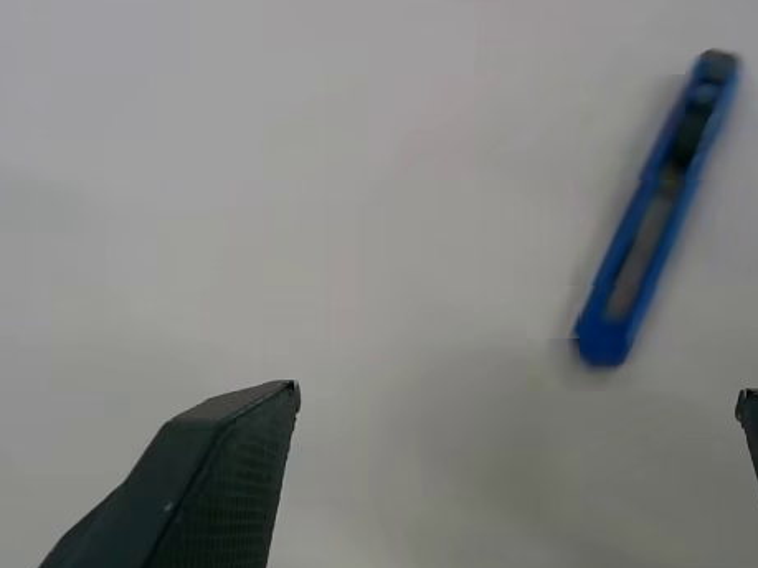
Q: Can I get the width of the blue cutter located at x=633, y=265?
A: 1.6 centimeters
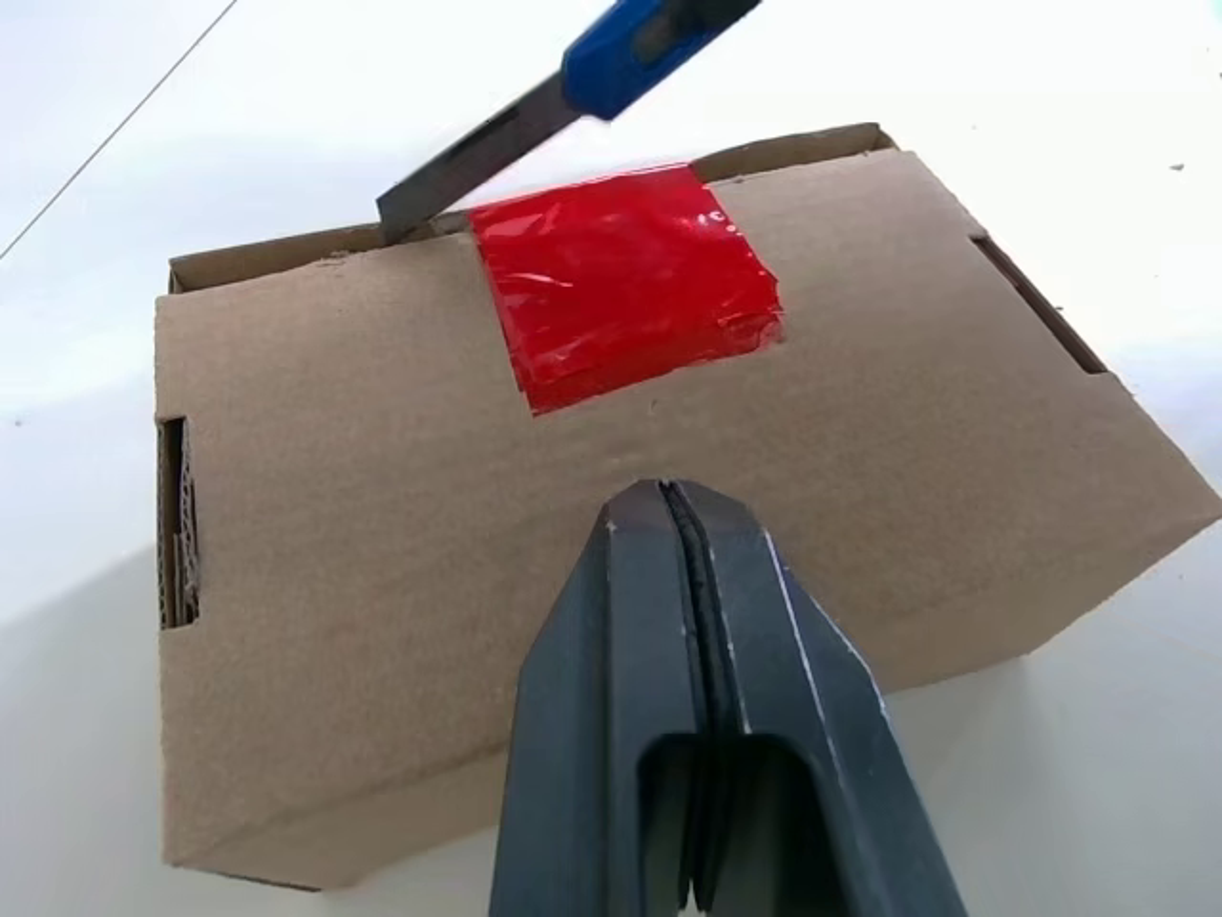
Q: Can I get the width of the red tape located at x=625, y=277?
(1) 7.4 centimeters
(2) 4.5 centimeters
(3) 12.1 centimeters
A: 2
